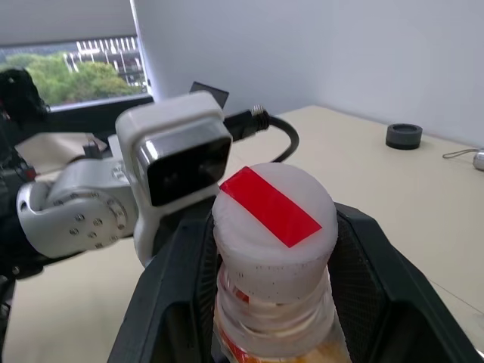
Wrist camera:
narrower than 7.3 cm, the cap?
Yes.

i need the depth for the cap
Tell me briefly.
Its depth is about 7.7 cm.

